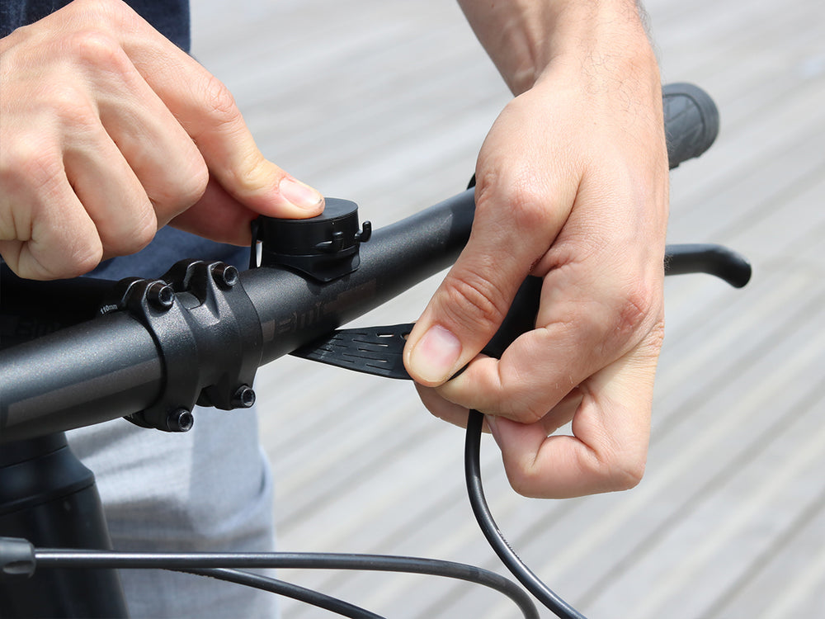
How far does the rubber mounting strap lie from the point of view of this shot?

51.2 centimeters.

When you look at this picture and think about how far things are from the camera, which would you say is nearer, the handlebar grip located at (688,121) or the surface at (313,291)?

The surface at (313,291).

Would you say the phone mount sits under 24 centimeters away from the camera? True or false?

False.

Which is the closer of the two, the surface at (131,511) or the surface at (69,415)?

The surface at (69,415).

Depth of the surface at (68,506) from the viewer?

49.2 centimeters.

